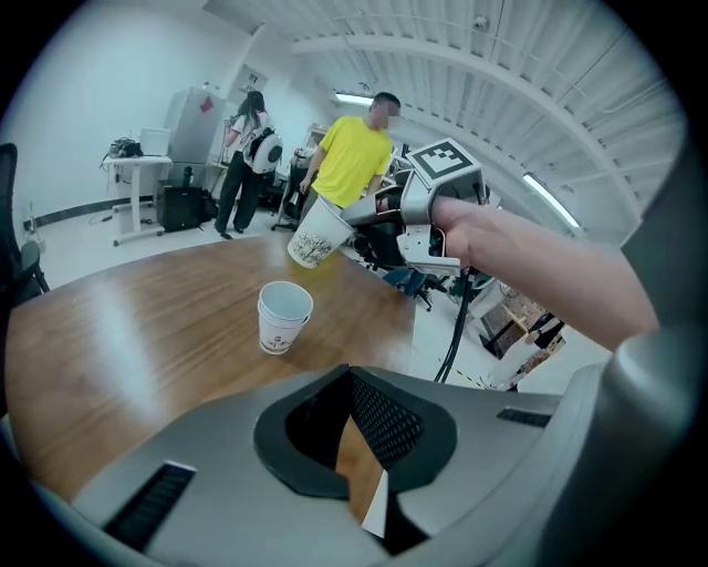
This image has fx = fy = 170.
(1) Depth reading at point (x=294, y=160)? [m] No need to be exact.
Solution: Approximately 1.7 m.
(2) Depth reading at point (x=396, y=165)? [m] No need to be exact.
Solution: Approximately 2.8 m.
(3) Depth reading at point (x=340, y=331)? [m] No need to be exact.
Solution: Approximately 0.4 m.
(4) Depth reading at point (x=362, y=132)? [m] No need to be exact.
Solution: Approximately 1.0 m.
